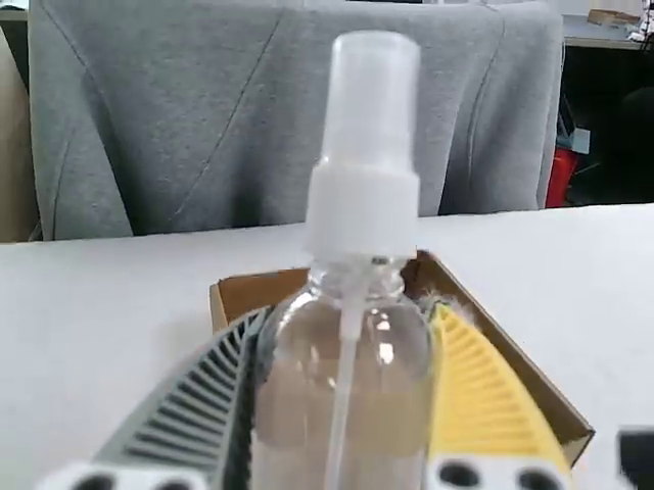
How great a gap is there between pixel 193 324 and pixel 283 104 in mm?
205

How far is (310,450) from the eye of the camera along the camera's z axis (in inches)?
3.72

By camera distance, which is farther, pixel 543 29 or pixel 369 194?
pixel 543 29

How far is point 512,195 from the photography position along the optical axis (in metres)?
0.518

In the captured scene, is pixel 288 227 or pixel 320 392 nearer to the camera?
pixel 320 392

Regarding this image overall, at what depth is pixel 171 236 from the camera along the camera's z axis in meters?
0.482

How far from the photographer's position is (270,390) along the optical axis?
0.098 metres

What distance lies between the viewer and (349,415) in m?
0.092

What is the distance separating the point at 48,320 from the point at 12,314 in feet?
0.104

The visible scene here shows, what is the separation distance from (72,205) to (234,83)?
193mm

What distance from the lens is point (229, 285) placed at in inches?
12.11

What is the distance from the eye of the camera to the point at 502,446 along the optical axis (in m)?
0.080

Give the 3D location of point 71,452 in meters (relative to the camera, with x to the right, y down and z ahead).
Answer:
(-0.150, 0.120, 0.268)

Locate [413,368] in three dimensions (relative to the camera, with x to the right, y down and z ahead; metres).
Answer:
(0.017, 0.025, 0.094)

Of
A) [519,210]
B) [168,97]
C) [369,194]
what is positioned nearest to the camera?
[369,194]

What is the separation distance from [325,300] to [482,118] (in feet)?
1.410

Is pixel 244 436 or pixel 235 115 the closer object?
pixel 244 436

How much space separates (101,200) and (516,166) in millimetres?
425

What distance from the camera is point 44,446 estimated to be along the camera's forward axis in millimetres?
270

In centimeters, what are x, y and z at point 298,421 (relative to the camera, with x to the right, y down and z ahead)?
(-0.6, 3.6, 9.4)

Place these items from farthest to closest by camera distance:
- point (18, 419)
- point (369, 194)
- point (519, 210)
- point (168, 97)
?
1. point (519, 210)
2. point (168, 97)
3. point (18, 419)
4. point (369, 194)

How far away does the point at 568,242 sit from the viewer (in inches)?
20.10
